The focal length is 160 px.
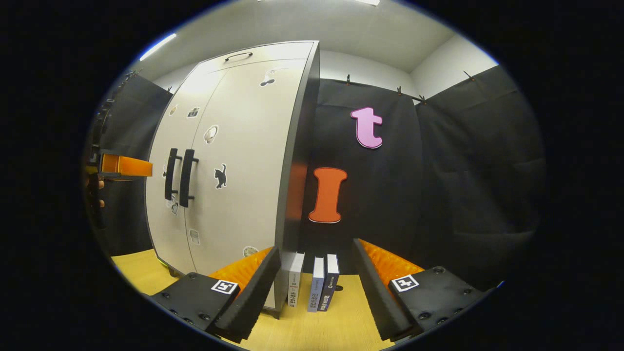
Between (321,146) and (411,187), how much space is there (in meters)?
0.56

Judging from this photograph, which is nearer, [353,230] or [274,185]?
[274,185]

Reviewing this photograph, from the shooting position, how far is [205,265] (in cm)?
29.9

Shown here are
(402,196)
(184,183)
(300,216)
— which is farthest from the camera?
(402,196)

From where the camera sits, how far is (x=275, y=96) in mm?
320

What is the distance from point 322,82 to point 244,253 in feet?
3.45

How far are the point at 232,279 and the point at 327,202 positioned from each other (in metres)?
0.69

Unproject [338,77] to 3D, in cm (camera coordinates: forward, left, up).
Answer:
(83.8, -18.0, 79.5)

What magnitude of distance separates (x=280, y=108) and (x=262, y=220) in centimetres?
28.5

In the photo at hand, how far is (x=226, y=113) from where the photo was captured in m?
0.32

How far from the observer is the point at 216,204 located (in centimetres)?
30.4

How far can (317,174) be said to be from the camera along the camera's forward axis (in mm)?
757

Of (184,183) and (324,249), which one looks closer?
(184,183)

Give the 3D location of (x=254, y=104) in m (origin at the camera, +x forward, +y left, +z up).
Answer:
(0.319, 0.142, 0.208)

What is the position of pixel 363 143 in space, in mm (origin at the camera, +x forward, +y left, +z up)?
(785, -277, 226)

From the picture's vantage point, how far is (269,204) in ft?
1.01

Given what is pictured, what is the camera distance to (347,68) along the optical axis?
2.805 feet

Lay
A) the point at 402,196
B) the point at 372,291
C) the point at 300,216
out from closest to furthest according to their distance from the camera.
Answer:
the point at 372,291
the point at 300,216
the point at 402,196

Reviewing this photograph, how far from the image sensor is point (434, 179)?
0.65 metres

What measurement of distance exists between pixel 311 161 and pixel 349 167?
0.20m

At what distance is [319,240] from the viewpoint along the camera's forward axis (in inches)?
29.81

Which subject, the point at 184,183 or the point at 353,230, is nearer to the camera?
the point at 184,183

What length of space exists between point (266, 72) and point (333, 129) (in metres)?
0.52
